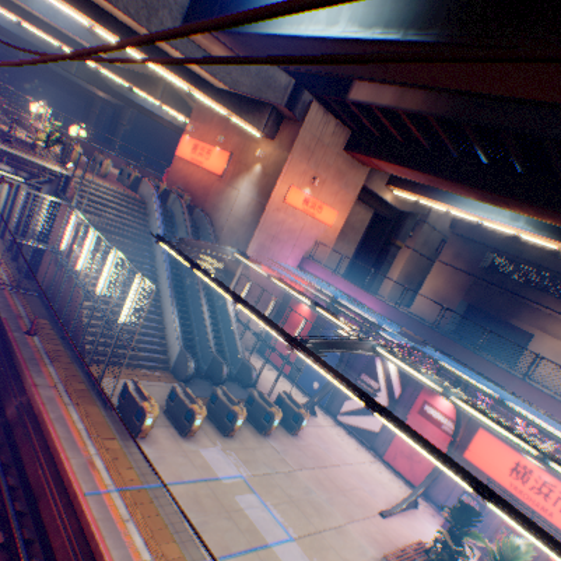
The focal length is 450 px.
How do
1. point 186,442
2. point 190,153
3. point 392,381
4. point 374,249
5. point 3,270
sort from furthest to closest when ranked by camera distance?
point 374,249 > point 190,153 > point 3,270 > point 392,381 > point 186,442

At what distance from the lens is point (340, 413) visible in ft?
78.9

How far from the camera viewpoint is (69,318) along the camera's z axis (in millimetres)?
20865

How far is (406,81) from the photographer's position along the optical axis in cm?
1383

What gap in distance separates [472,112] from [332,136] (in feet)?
32.3

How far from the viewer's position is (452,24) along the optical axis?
10.8m

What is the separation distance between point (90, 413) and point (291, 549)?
8.19 meters

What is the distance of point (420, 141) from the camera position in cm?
2334

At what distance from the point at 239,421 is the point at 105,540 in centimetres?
743

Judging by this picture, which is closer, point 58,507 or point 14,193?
point 58,507

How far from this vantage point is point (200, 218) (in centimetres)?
2983

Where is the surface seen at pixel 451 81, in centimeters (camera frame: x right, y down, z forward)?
(455, -516, 1236)

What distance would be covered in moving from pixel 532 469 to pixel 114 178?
96.1ft

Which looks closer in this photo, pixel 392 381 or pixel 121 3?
pixel 121 3

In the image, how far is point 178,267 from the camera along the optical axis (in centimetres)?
2630

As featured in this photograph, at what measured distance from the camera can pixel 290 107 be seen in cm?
2541

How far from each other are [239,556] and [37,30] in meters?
33.4

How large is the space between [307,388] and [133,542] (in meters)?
16.3

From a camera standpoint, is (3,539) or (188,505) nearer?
(3,539)

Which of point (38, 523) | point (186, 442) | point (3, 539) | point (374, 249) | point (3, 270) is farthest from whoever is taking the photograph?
point (374, 249)

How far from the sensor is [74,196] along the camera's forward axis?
23.5 metres

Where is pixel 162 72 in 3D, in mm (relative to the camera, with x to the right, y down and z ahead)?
(-5504, -9704, 23069)

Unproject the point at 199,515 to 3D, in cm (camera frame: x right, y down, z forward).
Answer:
(-239, 698, 1260)
